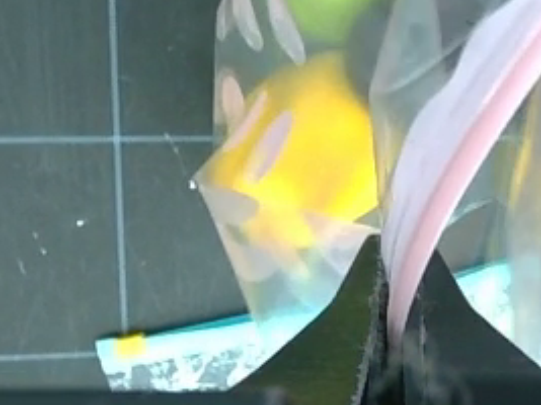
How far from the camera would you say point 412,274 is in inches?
4.27

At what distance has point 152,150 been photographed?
0.397 metres

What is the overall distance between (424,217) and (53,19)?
336 millimetres

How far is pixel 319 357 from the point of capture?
0.307 feet

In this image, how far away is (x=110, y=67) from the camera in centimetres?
38.9

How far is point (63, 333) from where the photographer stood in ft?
1.371

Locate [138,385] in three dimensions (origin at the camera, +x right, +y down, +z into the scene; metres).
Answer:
(-0.064, 0.091, 0.421)

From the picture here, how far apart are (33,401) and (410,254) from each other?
0.233 feet

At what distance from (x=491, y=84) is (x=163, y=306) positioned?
1.154 feet

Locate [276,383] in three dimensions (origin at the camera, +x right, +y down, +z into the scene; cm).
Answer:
(0.1, 1.9, 8.7)

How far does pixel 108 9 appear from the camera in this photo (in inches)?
15.10

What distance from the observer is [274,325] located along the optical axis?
0.396m

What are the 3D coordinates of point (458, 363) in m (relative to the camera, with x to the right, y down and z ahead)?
(0.021, 0.018, 0.088)

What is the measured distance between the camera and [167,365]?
418mm

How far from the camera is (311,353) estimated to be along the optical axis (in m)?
0.095
